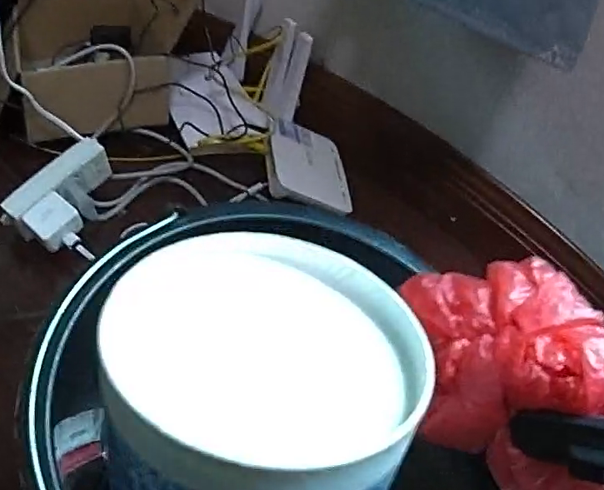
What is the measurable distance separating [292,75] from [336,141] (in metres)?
0.158

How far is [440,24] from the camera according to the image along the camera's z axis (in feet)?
2.109

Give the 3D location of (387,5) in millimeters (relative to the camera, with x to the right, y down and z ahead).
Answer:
(131, -347, 668)

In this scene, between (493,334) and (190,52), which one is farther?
(190,52)

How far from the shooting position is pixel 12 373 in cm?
40.8

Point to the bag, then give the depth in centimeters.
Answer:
(517, 376), 13.3 centimeters

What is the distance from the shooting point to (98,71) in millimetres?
586

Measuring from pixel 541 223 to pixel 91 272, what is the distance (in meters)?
0.654

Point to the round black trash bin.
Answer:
(58, 317)

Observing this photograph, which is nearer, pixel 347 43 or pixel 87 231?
pixel 87 231

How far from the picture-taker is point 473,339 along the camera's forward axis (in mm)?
147

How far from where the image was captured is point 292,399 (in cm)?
6.7

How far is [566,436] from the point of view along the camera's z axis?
12.7 centimetres

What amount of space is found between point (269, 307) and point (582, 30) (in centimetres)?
48.6

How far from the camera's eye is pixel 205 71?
0.762 m

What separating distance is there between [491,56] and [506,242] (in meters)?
0.272

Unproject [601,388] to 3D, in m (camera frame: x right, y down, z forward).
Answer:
(0.089, 0.036, 0.126)

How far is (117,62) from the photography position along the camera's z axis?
59.6cm

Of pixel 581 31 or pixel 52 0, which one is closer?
pixel 581 31
